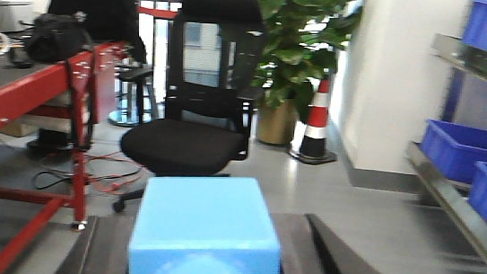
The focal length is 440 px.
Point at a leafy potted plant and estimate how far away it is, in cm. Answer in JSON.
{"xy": [302, 3], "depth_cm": 246.5}
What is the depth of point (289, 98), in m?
2.724
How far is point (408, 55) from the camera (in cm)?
213.4
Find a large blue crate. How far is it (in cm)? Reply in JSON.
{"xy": [454, 145], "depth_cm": 177.6}
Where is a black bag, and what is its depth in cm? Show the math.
Position in the image: (59, 36)
Endpoints: (45, 14), (64, 58)
Size in the image = sqrt((64 - 45)^2 + (58 - 14)^2) = 48 px
Actual size ≈ 17.1 cm
Distance = focal length * actual size / size in the image = 440 * 17.1 / 48 = 156.8 cm
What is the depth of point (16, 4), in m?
2.138
